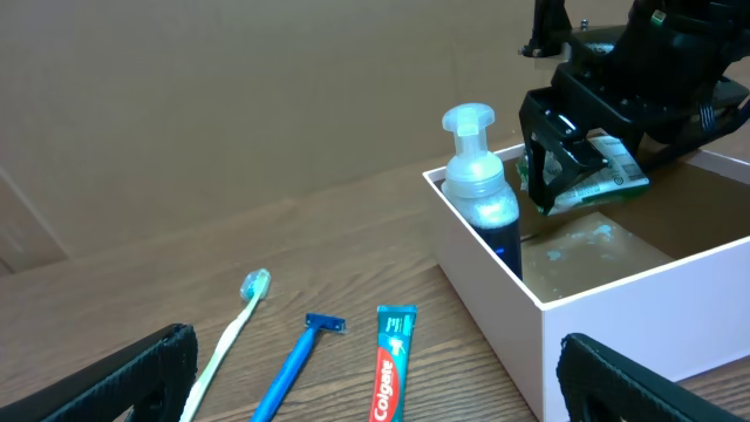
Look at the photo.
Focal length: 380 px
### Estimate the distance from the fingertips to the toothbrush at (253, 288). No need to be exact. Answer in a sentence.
The gap from the gripper tips to the toothbrush at (253, 288) is around 34 centimetres.

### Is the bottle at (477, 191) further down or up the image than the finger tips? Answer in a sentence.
The bottle at (477, 191) is further up in the image.

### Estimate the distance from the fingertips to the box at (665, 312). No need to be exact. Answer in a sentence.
The gap from the gripper tips to the box at (665, 312) is around 19 centimetres.

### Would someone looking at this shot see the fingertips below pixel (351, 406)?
No.

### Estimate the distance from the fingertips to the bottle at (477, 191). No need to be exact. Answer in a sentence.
The gap from the gripper tips to the bottle at (477, 191) is around 19 centimetres.

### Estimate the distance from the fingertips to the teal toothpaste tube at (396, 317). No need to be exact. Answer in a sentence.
The gap from the gripper tips to the teal toothpaste tube at (396, 317) is around 24 centimetres.

